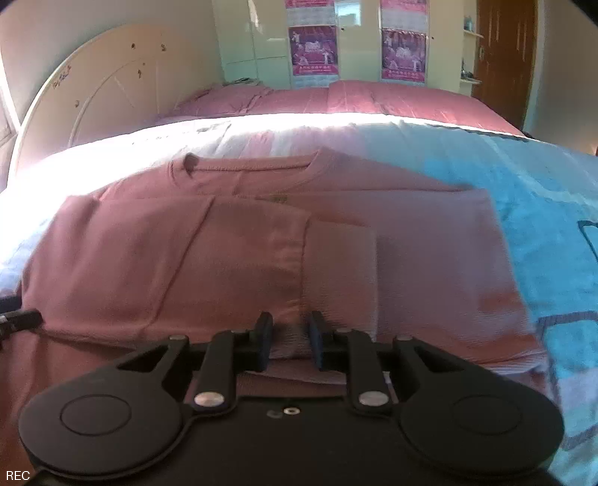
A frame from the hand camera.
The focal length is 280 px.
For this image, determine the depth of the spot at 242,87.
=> 65.3 inches
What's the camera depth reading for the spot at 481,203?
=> 9.0 inches
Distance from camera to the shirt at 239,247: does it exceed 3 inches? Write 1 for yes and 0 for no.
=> 1
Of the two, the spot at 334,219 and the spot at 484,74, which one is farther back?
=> the spot at 484,74
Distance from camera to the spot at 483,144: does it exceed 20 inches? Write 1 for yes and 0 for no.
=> 0
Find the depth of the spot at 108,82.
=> 32.7 inches
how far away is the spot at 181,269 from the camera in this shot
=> 7.4 inches
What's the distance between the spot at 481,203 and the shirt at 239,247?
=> 9.1 inches
